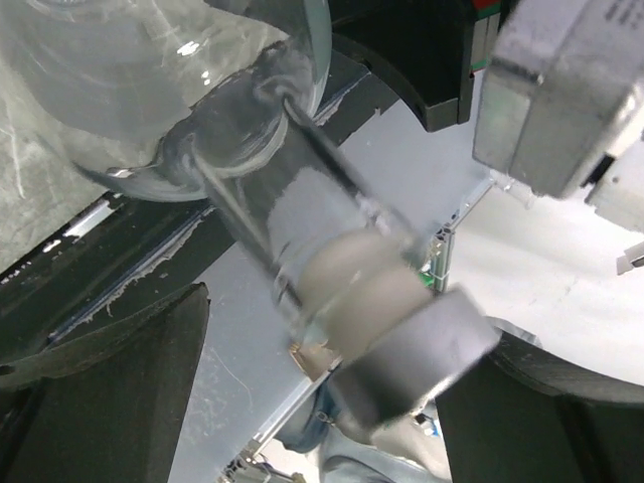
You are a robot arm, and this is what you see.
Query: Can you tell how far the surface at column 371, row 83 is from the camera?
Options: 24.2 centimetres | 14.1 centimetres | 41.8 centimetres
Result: 41.8 centimetres
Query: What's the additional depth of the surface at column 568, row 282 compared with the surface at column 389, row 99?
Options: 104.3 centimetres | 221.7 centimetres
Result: 104.3 centimetres
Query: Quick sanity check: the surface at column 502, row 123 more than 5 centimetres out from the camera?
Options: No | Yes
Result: Yes
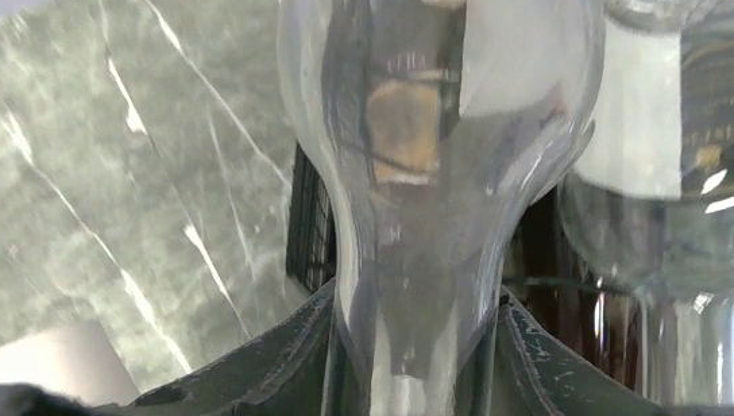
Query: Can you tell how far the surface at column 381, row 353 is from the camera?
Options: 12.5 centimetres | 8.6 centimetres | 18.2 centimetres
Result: 12.5 centimetres
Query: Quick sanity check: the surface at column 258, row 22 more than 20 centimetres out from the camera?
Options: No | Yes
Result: Yes
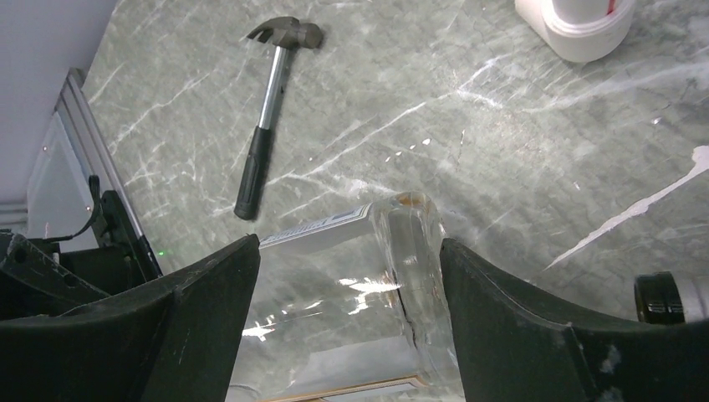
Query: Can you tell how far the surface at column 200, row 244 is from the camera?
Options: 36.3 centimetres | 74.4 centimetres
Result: 36.3 centimetres
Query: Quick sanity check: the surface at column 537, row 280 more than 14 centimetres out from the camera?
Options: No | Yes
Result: Yes
